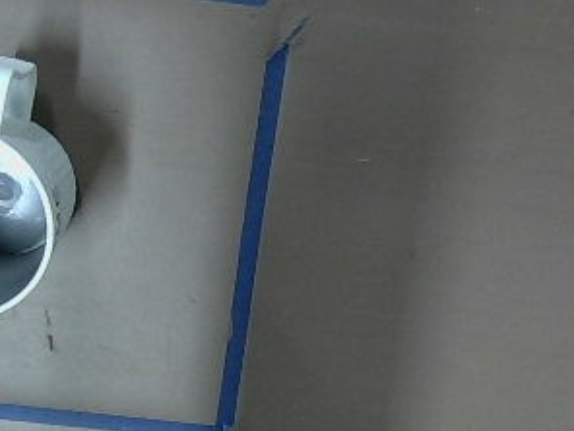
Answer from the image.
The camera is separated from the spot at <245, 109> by 0.475 meters.
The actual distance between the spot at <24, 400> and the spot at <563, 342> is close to 0.308 meters.
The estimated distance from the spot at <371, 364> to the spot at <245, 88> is 0.170 meters.
